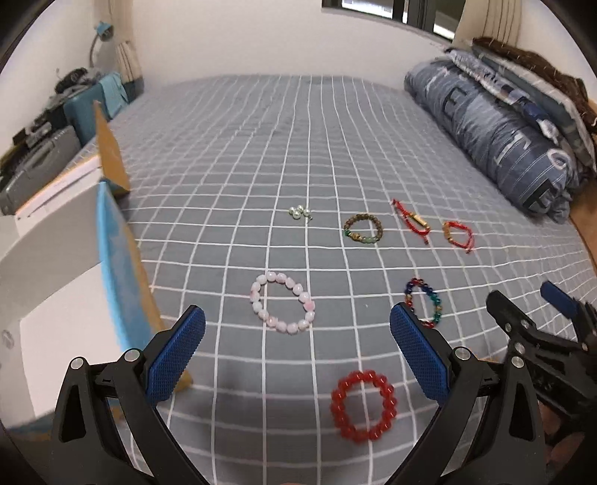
### Of the point at (315, 282) and the grey checked bedsheet at (299, 131), which one is farther from the camera? Reply in plain English. Answer 'none' if you can't see it.
The grey checked bedsheet at (299, 131) is more distant.

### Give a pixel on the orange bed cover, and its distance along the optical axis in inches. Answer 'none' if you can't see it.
none

### Which one's nearer, the point at (332, 376) or the point at (391, 258)? Reply in plain English.
That's the point at (332, 376).

